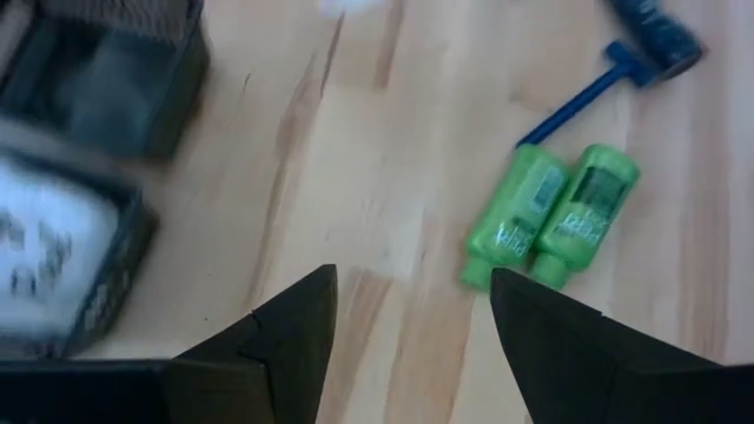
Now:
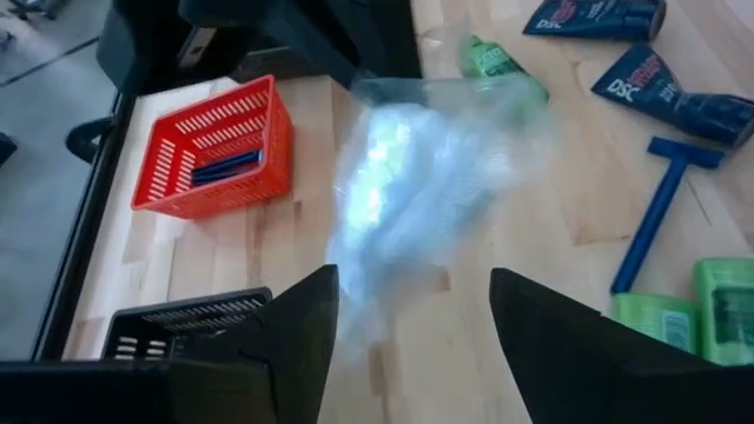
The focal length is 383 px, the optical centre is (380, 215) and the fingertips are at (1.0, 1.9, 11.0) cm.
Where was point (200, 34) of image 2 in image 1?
out of view
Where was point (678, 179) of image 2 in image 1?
[610, 83]
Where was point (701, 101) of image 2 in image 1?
[664, 25]
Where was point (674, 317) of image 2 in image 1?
[555, 173]
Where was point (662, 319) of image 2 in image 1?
[546, 171]
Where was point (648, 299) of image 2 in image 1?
[542, 155]
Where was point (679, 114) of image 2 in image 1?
[644, 28]
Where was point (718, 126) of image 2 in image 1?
[665, 50]
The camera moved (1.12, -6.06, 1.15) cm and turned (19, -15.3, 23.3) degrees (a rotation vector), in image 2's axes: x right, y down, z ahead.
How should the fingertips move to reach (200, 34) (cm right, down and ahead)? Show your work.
Same point in image 1: out of view, so can't triangulate
Depth: about 16.2 cm
Right of the camera: about -7.7 cm
Down from the camera: about -7.8 cm
From the fingertips = (right, down, depth) - fingertips = (-7.7, -7.8, 16.2) - (1.0, 1.9, 11.0) = (-8.7, -9.7, 5.2) cm
Between the fingers? no
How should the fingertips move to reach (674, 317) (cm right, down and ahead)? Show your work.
Same point in image 1: (555, 173)
Lens distortion: small
With the camera's turn undone = (555, 173) rotated by (-19, 15.3, -23.3) degrees = (682, 202)
Shift in y = 202 - 317 = -115 px
Pixels from centre = 202 - 215 = -13 px
Depth = (focal length * move down - pixels from centre * move ahead) / shift = (383 * (-6.06) - (-13) * 1.15) / (-115) = (-2320.98 - (-14.95)) / (-115) = -2306.03 / (-115) = 20.1 cm
Right of the camera: about 15.7 cm
Down from the camera: about 5.4 cm
From the fingertips = (right, down, depth) - fingertips = (15.7, 5.4, 20.1) - (1.0, 1.9, 11.0) = (14.7, 3.5, 9.1) cm
Between the fingers? no
